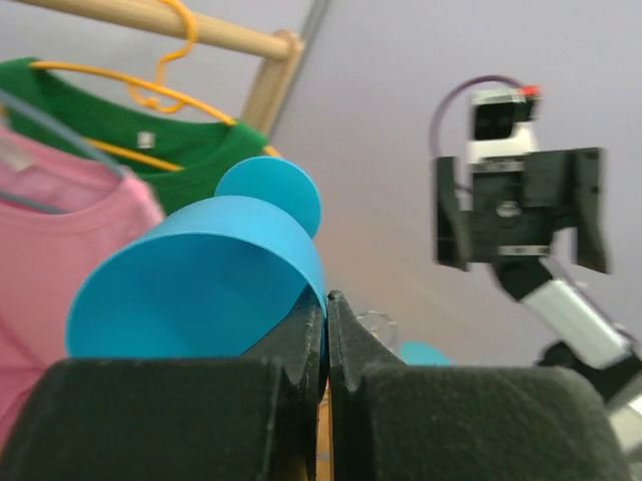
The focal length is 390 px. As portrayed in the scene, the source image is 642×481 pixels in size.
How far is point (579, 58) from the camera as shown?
69.2 centimetres

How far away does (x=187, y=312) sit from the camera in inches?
6.89

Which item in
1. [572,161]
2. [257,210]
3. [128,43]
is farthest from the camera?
[128,43]

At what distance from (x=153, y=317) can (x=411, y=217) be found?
822mm

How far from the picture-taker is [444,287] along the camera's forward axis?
3.089 ft

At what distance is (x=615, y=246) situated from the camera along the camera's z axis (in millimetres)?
750

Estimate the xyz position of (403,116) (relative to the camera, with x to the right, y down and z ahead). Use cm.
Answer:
(18.2, -27.3, 86.7)

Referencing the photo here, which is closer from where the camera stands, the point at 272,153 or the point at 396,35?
the point at 272,153

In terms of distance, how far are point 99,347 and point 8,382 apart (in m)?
0.578

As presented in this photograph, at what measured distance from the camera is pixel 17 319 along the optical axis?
17.94 inches

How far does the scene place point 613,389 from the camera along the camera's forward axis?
0.396 meters

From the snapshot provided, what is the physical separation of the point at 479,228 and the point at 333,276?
725mm

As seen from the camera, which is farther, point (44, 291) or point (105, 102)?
point (105, 102)

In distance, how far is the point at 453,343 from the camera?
3.202 feet

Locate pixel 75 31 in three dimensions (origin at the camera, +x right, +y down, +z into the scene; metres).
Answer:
(-0.321, -0.274, 0.516)

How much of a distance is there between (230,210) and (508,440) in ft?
0.398

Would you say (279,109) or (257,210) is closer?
(257,210)

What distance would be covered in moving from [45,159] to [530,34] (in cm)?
79.2

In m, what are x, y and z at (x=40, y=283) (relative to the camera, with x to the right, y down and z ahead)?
(-0.281, 0.043, 0.393)

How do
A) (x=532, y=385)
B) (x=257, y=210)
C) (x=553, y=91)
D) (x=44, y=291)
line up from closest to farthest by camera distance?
(x=532, y=385), (x=257, y=210), (x=44, y=291), (x=553, y=91)

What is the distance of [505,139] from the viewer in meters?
0.369

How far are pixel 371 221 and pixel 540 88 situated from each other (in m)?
0.450

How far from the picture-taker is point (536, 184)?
0.351 m
